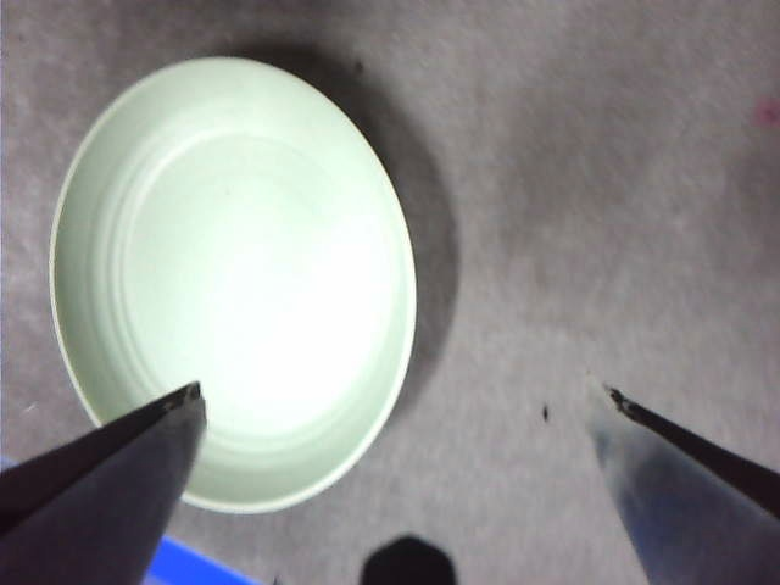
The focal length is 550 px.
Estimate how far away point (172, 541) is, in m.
0.307
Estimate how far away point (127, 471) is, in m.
0.097
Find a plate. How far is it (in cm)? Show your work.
Position in the image: (230, 280)
Edges: (233, 59), (233, 513)
Apparent size = 513 - 59 = 454 px
Real size ≈ 20.4 cm
Distance from the camera = focal length · real size / apparent size = 550 · 20.4 / 454 = 24.7 cm
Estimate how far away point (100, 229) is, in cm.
28.1
